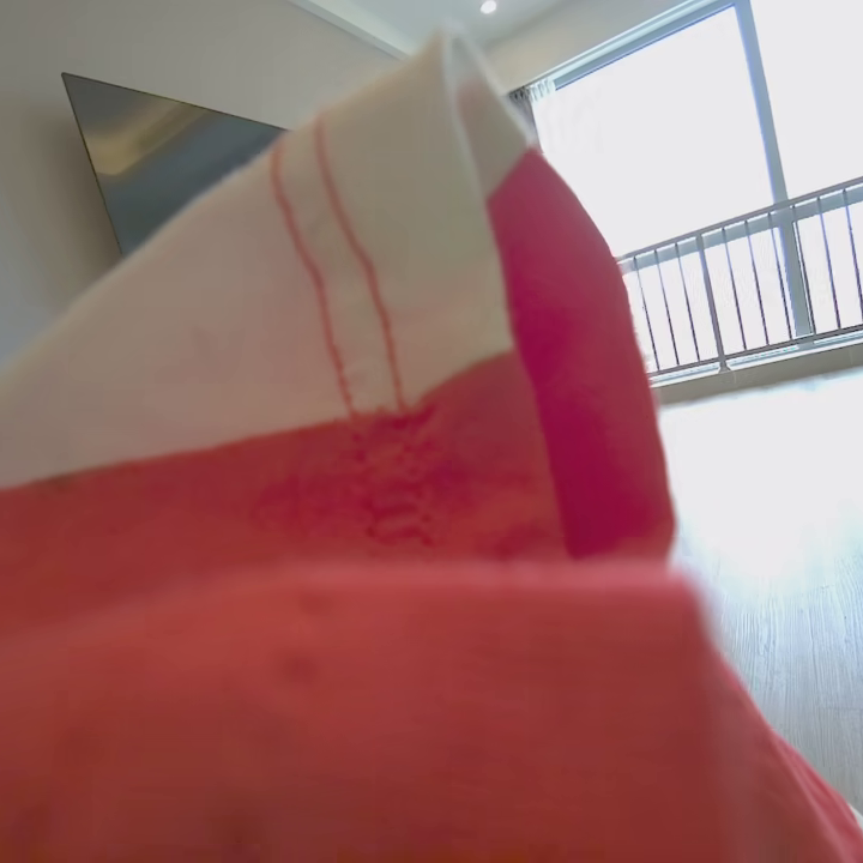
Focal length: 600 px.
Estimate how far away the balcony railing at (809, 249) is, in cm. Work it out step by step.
Actual size ≈ 79.3 cm
Endpoints: (793, 199), (837, 339)
Size in the image = √((837 − 793)² + (339 − 199)²) = 147 px
Depth = focal length × actual size / size in the image = 600 × 79.3 / 147 = 323.7 cm
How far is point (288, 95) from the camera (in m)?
2.364
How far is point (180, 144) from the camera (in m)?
1.803
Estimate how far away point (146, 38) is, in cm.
186.0
